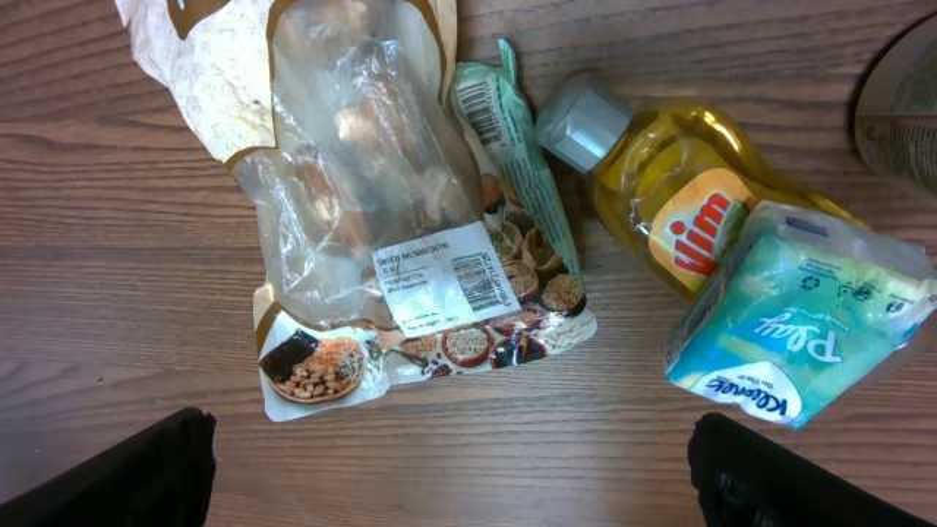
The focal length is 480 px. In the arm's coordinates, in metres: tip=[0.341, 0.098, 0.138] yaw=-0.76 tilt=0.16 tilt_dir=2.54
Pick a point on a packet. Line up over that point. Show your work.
Packet: at (817, 299)
Where the gripper would land: (502, 258)
Gap right in the image ≈ 0.096 m
Gap up in the image ≈ 0.002 m
Image right, in the arm's axes = (cos(yaw), sin(yaw)) = (cos(-0.76), sin(-0.76)) = (0.725, -0.689)
Image up, in the arm's axes = (-sin(yaw), cos(yaw)) = (0.689, 0.725)
Move = gap right × image right + gap up × image up = 0.096 × (0.725, -0.689) + 0.002 × (0.689, 0.725) = (0.071, -0.065) m
Target = tip + move = (0.341, 0.098) + (0.071, -0.065) = (0.412, 0.033) m
Length of the move = √(0.071² + (-0.065)²) = 0.096 m
Lined up to begin with (within 0.02 m)? 0.096 ≥ 0.02, so no
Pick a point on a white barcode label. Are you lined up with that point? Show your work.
White barcode label: at (441, 273)
Where the gripper would land: (502, 258)
Gap right in the image ≈ -0.022 m
Gap up in the image ≈ -0.007 m
Image right, in the arm's axes = (cos(yaw), sin(yaw)) = (cos(-0.76), sin(-0.76)) = (0.725, -0.689)
Image up, in the arm's axes = (-sin(yaw), cos(yaw)) = (0.689, 0.725)
Move = gap right × image right + gap up × image up = -0.022 × (0.725, -0.689) + (-0.007) × (0.689, 0.725) = (-0.021, 0.010) m
Target = tip + move = (0.341, 0.098) + (-0.021, 0.010) = (0.320, 0.108) m
Length of the move = √((-0.021)² + 0.010²) = 0.023 m
Lined up (within 0.02 m)? 0.023 ≥ 0.02, so no
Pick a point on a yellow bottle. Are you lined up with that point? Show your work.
Yellow bottle: at (681, 176)
Where the gripper would land: (502, 258)
Gap right in the image ≈ 0.059 m
Gap up in the image ≈ 0.029 m
Image right, in the arm's axes = (cos(yaw), sin(yaw)) = (cos(-0.76), sin(-0.76)) = (0.725, -0.689)
Image up, in the arm's axes = (-sin(yaw), cos(yaw)) = (0.689, 0.725)
Move = gap right × image right + gap up × image up = 0.059 × (0.725, -0.689) + 0.029 × (0.689, 0.725) = (0.063, -0.020) m
Target = tip + move = (0.341, 0.098) + (0.063, -0.020) = (0.404, 0.078) m
Length of the move = √(0.063² + (-0.020)²) = 0.066 m
Lined up (within 0.02 m)? 0.066 ≥ 0.02, so no
